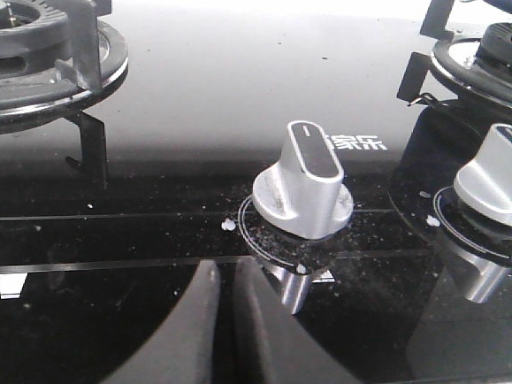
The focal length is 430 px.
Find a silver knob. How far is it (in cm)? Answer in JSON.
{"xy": [301, 195], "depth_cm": 16.7}
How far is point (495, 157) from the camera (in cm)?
19.9
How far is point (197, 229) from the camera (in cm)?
18.6
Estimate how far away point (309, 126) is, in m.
0.189
